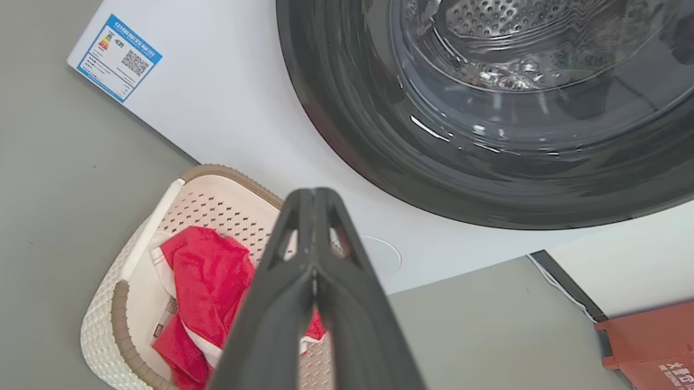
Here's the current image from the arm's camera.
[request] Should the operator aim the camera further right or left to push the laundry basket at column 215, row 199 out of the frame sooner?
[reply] right
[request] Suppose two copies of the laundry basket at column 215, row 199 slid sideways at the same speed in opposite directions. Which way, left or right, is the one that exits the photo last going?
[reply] right
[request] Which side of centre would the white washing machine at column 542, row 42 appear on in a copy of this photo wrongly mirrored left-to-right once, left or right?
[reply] left
